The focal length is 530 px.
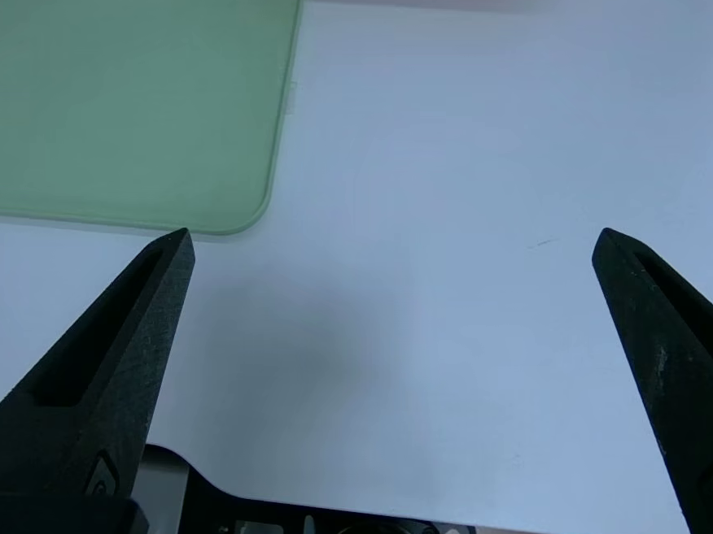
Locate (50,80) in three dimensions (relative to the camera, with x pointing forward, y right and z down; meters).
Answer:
(0.415, -0.244, -0.149)

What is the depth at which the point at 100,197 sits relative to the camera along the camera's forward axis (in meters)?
0.38

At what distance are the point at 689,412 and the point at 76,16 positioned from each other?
51.0 cm

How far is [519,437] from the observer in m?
0.33

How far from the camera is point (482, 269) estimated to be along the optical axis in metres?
0.37

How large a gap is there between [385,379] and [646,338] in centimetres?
25.6

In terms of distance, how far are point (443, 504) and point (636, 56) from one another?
37.2 centimetres

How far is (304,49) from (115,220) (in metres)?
0.20

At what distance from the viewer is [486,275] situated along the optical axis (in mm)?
367

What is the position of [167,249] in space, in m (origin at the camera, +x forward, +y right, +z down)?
(0.106, -0.038, -0.004)

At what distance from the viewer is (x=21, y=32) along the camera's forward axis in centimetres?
43.0

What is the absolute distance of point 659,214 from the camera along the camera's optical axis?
0.38 metres

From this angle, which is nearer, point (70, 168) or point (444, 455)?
point (444, 455)

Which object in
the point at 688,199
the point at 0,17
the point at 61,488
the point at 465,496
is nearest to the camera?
the point at 61,488

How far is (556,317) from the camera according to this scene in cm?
35.8

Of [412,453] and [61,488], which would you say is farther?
[412,453]

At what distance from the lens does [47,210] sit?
0.38m

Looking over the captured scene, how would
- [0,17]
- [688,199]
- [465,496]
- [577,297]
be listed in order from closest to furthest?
[465,496]
[577,297]
[688,199]
[0,17]

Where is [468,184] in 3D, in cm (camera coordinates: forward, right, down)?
(38.8, 8.2, -6.0)

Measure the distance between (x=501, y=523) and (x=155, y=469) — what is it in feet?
0.71

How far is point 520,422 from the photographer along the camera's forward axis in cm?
33.6

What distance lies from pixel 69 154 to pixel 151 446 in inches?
8.90

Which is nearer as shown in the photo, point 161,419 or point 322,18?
point 161,419
